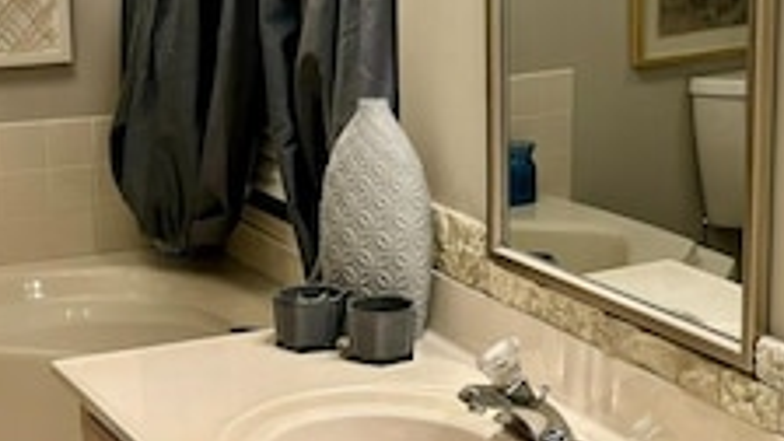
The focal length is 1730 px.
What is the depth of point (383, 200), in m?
2.482
